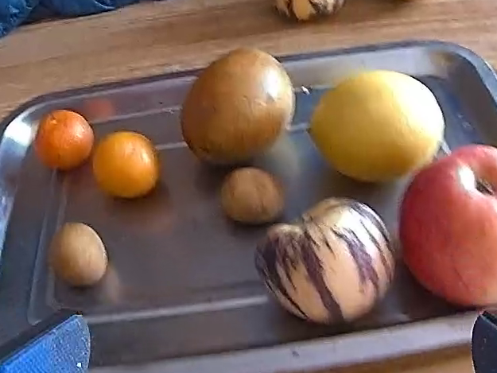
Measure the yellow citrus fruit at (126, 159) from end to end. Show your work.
Physical span: about 3.4 cm
Edges: (126, 131), (126, 198)
Apparent span = 198 - 131 = 67 px
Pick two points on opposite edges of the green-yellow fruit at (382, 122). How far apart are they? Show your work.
Physical span: about 6.0 cm
Edges: (326, 159), (431, 92)
Apparent span = sqrt((431 - 326)^2 + (159 - 92)^2) = 125 px
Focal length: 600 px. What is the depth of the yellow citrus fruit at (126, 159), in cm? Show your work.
Depth = focal length * physical span / apparent span = 600 * 3.4 / 67 = 30.4 cm
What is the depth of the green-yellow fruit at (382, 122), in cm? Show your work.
Depth = focal length * physical span / apparent span = 600 * 6.0 / 125 = 28.8 cm
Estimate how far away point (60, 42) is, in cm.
43.0
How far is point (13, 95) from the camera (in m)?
0.385
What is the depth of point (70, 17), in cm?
45.7
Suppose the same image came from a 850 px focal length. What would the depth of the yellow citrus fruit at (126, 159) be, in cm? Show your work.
Depth = focal length * physical span / apparent span = 850 * 3.4 / 67 = 43.1 cm
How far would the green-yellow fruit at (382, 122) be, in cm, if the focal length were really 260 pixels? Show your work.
Depth = focal length * physical span / apparent span = 260 * 6.0 / 125 = 12.5 cm
